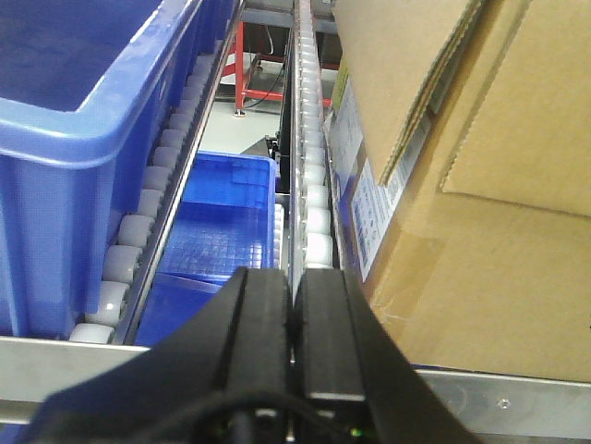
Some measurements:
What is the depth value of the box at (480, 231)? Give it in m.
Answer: 0.217 metres
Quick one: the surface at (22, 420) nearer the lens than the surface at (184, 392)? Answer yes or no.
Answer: No
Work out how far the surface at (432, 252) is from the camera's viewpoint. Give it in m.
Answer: 0.229 metres
